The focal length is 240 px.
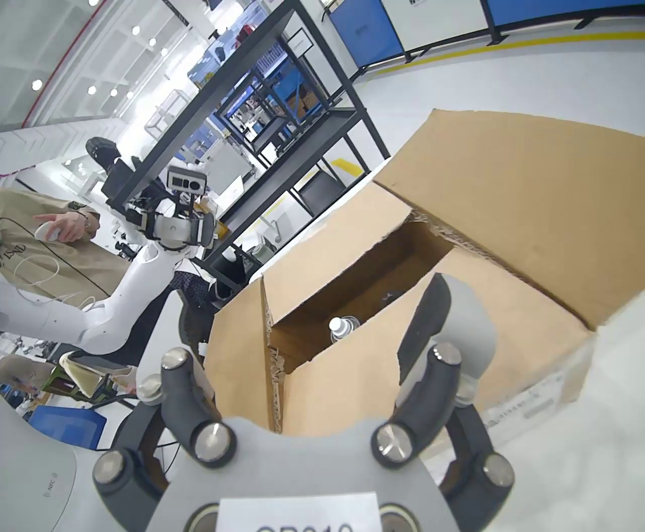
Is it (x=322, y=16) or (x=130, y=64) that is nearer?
(x=322, y=16)

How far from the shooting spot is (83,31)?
3.006 metres

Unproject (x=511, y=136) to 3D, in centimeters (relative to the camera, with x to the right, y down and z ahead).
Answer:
(17.7, -12.0, 19.7)

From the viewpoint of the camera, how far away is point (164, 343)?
88 millimetres

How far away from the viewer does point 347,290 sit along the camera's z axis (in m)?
0.405

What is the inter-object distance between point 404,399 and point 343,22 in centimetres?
446.7

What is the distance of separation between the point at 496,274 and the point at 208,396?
192 millimetres

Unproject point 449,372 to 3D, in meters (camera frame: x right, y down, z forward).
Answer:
(0.039, 0.029, 0.067)

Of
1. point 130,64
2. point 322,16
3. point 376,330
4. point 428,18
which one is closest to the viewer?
point 376,330

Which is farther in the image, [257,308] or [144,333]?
[144,333]

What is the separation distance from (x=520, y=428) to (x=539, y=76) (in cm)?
214.9

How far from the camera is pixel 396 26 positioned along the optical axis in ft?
8.312

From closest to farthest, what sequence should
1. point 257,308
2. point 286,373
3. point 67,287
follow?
point 286,373, point 257,308, point 67,287

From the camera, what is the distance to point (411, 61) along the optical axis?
278.1 cm

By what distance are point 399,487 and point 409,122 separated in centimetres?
244.0

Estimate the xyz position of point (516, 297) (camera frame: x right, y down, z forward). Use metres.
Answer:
(0.133, 0.017, 0.150)

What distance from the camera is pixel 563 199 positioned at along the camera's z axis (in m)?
0.148

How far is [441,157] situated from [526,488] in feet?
1.070

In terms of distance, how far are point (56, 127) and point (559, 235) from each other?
6.038 m

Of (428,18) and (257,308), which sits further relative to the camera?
(428,18)

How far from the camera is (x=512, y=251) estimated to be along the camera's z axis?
0.531 feet

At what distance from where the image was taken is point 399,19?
2.428 metres

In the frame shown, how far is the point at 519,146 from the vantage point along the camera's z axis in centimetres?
18.8
